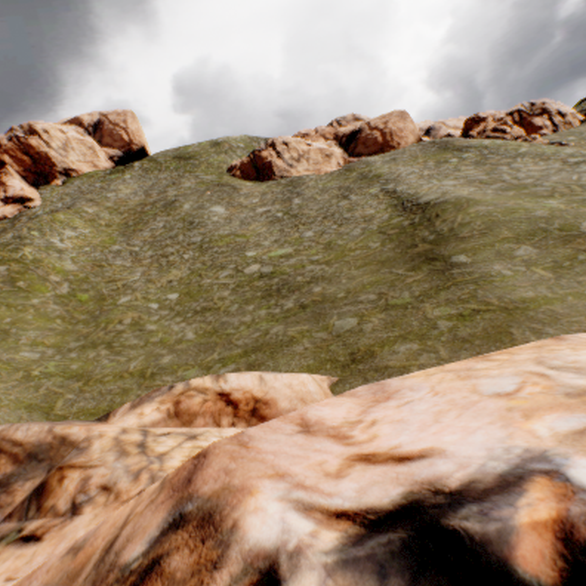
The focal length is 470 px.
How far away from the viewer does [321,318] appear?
22.2 metres

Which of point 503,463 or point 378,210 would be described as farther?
point 378,210

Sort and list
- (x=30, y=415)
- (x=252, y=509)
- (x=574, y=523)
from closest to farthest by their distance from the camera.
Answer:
(x=574, y=523)
(x=252, y=509)
(x=30, y=415)

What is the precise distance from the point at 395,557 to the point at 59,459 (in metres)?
12.3

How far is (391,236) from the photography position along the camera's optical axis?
30.0 meters

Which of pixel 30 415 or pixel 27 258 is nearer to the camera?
pixel 30 415

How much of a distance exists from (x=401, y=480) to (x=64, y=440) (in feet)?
40.1

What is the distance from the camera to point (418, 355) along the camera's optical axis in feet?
53.0

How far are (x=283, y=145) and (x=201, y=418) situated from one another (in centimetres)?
5380

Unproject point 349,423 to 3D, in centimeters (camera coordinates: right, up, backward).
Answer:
(53, -121, -444)

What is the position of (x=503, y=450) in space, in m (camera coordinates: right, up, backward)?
(1.44, -1.07, -3.29)

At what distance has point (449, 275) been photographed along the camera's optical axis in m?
21.2

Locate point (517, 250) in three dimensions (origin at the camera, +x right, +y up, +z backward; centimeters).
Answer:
(1015, 195, -2177)

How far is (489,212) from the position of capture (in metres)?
26.1

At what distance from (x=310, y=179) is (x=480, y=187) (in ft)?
80.6

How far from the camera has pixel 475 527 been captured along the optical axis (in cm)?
248

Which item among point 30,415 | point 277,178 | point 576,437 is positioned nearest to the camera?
point 576,437

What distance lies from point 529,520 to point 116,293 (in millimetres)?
33630

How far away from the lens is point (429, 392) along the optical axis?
4913 mm

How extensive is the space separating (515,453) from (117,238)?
45.4 meters

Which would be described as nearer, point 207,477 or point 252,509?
point 252,509

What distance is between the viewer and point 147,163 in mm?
73833

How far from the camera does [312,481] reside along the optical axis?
3309mm
